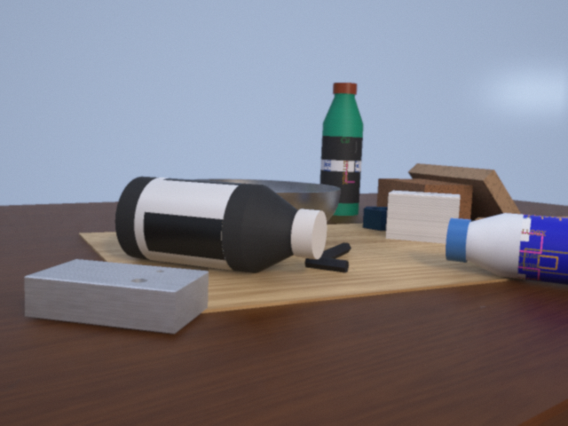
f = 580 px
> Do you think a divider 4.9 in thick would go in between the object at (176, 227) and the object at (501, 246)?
no
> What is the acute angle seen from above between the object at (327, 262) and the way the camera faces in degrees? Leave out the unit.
25
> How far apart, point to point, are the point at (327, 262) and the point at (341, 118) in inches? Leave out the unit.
13.6
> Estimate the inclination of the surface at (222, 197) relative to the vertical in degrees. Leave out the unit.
47
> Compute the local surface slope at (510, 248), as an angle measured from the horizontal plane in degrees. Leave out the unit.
88
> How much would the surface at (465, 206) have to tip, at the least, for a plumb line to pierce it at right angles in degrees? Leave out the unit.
90
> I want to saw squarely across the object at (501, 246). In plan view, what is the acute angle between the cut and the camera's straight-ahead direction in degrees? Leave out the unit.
24
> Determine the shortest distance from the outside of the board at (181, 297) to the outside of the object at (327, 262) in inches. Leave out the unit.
4.5
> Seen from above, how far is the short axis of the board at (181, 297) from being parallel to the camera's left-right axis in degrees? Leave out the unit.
78
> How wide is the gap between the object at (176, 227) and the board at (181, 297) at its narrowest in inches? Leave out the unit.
2.3
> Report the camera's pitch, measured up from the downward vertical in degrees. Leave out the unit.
83
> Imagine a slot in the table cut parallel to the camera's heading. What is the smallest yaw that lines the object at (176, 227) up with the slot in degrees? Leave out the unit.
69
